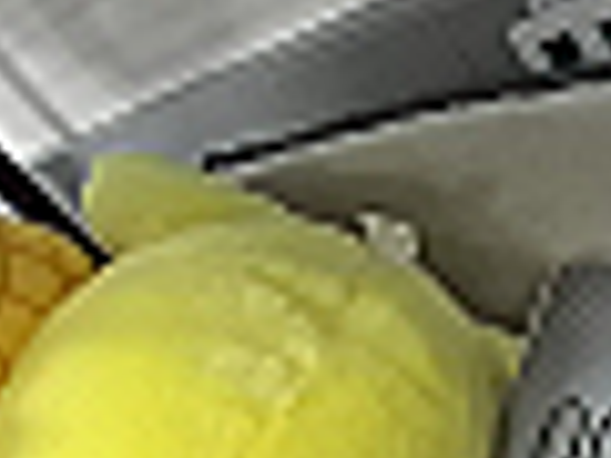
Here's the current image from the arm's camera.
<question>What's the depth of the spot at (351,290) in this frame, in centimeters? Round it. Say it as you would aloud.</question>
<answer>Twenty-six centimetres</answer>
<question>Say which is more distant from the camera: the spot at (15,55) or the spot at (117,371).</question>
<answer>The spot at (15,55)</answer>
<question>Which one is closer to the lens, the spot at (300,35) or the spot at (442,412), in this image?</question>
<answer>The spot at (442,412)</answer>
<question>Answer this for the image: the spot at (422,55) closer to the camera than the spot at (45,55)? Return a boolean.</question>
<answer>True</answer>
